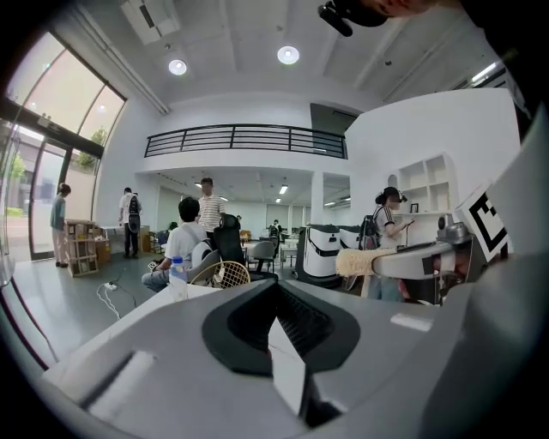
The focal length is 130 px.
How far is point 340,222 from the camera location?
6339 millimetres

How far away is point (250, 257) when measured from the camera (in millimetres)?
2112

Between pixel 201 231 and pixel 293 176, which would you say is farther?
pixel 293 176

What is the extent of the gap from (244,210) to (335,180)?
14.449 feet

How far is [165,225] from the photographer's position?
430.8cm

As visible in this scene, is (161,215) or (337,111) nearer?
(337,111)

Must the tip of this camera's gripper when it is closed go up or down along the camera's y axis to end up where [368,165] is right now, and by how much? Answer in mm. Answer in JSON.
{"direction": "up", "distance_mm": 1152}

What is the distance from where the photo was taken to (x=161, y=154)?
2.86 meters

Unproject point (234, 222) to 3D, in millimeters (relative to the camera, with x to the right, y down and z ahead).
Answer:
(-462, 59, 1500)

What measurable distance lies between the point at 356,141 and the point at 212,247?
3.69 m

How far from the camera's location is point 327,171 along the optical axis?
118.66 inches

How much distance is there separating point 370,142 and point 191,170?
441.5cm

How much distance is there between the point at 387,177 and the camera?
1.58 metres

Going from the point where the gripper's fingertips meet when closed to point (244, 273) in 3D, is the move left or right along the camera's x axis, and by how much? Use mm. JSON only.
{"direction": "left", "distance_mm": 240}

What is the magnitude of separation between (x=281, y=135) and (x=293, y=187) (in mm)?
2002

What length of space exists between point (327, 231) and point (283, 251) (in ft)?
4.14

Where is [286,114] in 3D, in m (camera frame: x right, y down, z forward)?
(0.397, -3.061, 3.237)

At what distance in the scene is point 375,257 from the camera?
5.52 inches

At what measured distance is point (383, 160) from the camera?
181.0 cm

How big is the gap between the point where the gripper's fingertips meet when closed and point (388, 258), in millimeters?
130

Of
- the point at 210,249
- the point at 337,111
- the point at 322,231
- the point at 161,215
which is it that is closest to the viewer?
the point at 210,249

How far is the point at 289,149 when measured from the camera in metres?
3.16

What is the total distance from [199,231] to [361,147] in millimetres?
3503

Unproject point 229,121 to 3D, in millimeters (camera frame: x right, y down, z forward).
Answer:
(-1272, -2788, 3137)

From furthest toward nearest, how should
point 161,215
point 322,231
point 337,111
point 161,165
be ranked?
point 161,215 → point 337,111 → point 161,165 → point 322,231

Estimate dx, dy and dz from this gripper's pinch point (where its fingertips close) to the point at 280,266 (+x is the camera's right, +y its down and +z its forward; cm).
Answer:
(16.3, 122.4, 315.8)

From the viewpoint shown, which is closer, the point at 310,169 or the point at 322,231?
the point at 322,231
